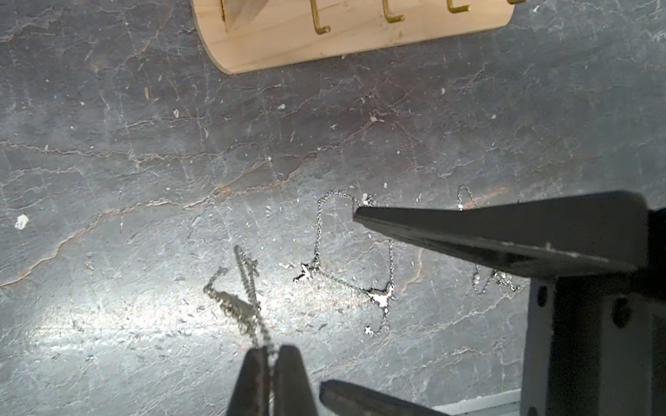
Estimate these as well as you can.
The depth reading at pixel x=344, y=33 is 0.272 m.
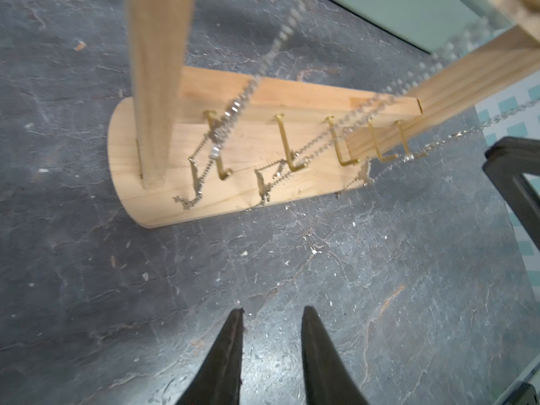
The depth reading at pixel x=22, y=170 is 0.134 m.
